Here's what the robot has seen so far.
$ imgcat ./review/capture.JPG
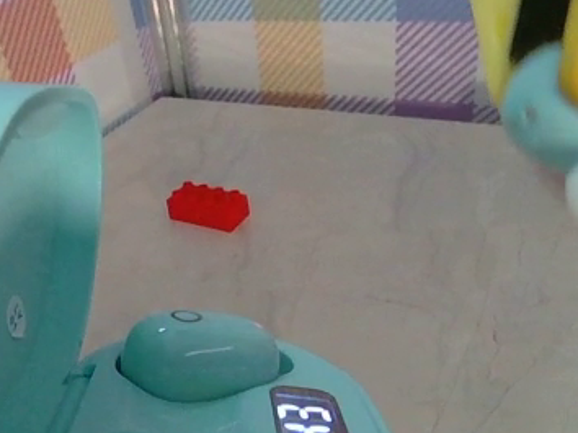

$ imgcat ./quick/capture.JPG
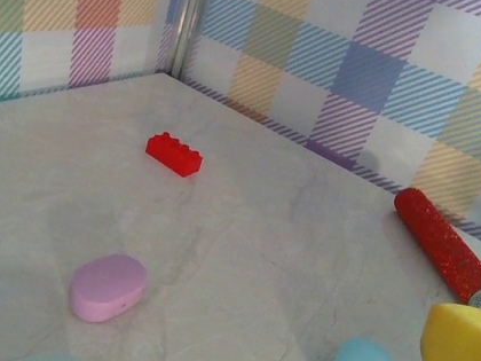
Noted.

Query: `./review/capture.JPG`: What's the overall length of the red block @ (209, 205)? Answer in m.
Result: 0.072 m
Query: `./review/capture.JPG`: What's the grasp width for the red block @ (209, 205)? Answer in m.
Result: 0.036 m
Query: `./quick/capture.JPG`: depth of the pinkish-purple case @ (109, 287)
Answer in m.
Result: 0.322 m
